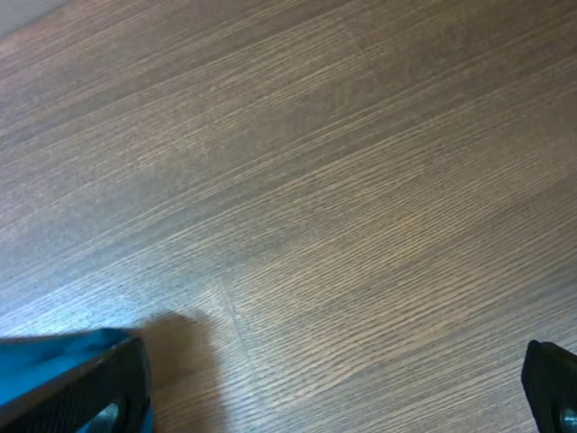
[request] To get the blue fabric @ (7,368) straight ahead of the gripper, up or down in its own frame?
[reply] down
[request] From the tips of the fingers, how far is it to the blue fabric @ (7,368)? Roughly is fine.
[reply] approximately 12 inches
